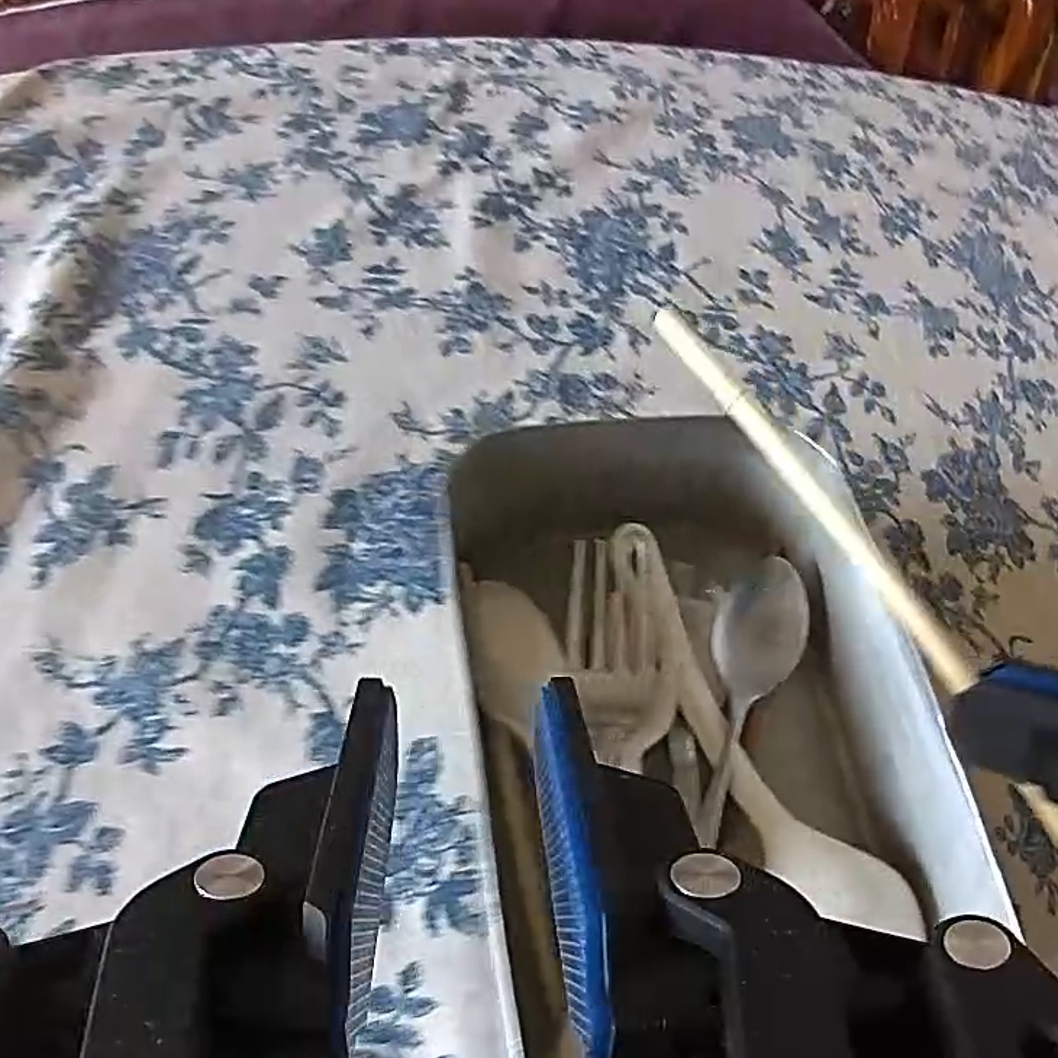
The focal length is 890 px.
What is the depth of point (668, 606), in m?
0.267
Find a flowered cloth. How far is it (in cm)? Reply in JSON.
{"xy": [54, 541], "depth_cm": 29.5}
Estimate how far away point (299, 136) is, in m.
0.496
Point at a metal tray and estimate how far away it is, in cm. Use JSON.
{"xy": [851, 744], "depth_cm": 25.1}
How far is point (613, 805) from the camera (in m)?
0.100
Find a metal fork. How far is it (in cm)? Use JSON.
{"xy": [618, 665], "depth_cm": 25.9}
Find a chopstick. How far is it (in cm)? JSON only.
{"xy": [957, 673], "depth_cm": 15.6}
